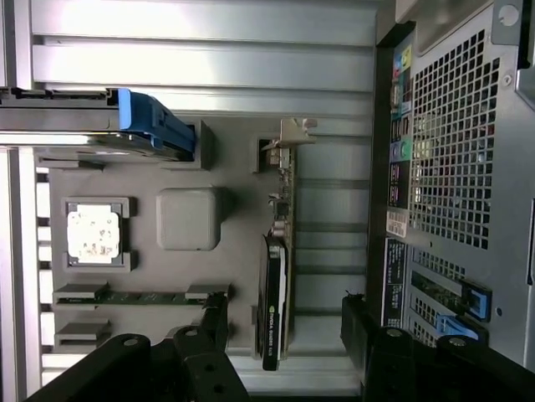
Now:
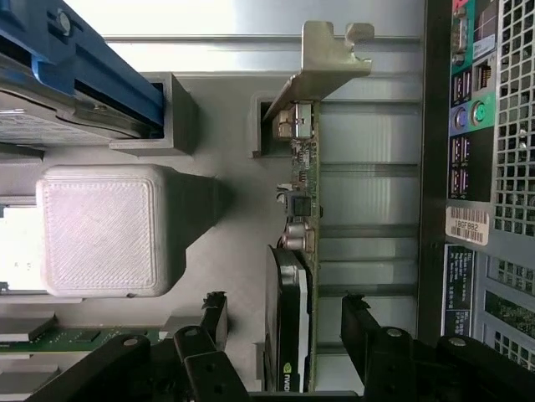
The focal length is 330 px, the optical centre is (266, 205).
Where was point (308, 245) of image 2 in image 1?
[286, 233]
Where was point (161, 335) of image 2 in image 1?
[187, 296]
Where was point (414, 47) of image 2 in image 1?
[367, 97]
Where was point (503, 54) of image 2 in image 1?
[415, 115]
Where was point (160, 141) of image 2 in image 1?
[192, 163]
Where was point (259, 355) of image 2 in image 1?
[254, 313]
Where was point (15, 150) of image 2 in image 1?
[88, 165]
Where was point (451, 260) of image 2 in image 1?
[390, 248]
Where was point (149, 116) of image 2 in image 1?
[187, 148]
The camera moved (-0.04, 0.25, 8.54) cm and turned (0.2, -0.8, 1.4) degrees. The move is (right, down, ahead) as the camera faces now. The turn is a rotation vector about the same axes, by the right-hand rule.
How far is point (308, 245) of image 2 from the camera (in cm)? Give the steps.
Same point in image 1: (286, 233)
Lens distortion: small
Without the rotation = (286, 233) rotated by (-0.2, 0.8, -1.4) degrees = (291, 234)
Disparity in x = 291 − 308 = -17 px
Pixels from centre = 291 − 266 = 25 px
Depth = (focal length × move right − pixels from centre × move ahead) / disparity = (330 × (-0.04) − 25 × 8.54) / (-17) = (-13.2 − 213.5) / (-17) = -226.7 / (-17) = 13.3 cm
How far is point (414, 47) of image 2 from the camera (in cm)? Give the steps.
Same point in image 1: (367, 97)
Lens distortion: small
Without the rotation = (367, 97) rotated by (-0.2, 0.8, -1.4) degrees = (369, 95)
Disparity in y = 95 − 47 = 48 px
Pixels from centre = 95 − 205 = -110 px
Depth = (focal length × move down − pixels from centre × move ahead) / disparity = (330 × 0.25 − (-110) × 8.54) / 48 = (82.5 − (-939.4)) / 48 = 1021.9 / 48 = 21.3 cm
